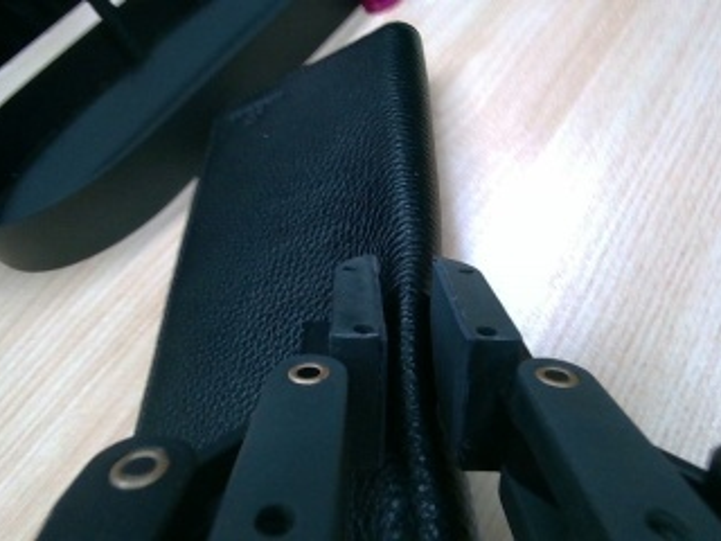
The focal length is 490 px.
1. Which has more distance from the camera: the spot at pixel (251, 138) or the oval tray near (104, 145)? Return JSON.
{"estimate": "oval tray near (104, 145)"}
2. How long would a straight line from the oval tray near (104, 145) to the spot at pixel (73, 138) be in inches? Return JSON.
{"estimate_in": 1.4}
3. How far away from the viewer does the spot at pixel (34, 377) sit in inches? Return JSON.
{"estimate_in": 7.3}
